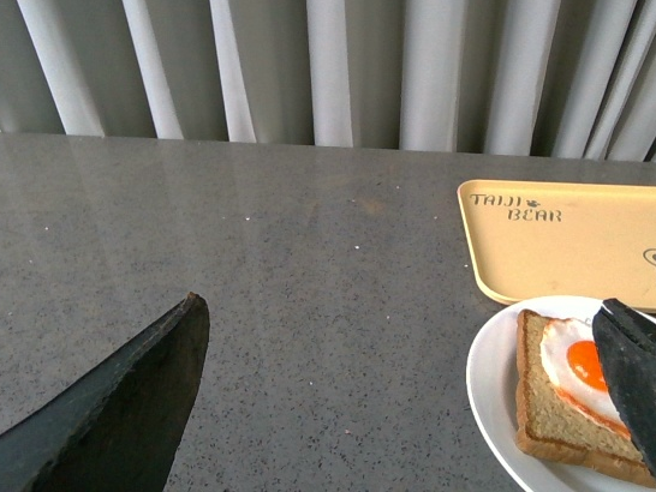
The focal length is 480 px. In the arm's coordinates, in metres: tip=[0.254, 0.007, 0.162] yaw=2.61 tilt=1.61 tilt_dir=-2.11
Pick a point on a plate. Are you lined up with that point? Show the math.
Plate: at (492, 369)
Spot straight below the gripper: below the picture
Offset right in the picture ≈ 0.100 m
Offset up in the picture ≈ 0.175 m
Picture right, in the arm's axes = (cos(yaw), sin(yaw)) = (cos(2.61), sin(2.61)) = (-0.862, 0.507)
Picture up, in the arm's axes = (-sin(yaw), cos(yaw)) = (-0.507, -0.862)
Move = offset right * picture right + offset up * picture up = 0.100 * (-0.862, 0.507) + 0.175 * (-0.507, -0.862) = (-0.175, -0.100) m
Goal = tip + move = (0.254, 0.007) + (-0.175, -0.100) = (0.079, -0.093) m
Length of the move = sqrt((-0.175)^2 + (-0.100)^2) = 0.202 m
Lined up (within 0.02 m)? 0.202 >= 0.02, so no
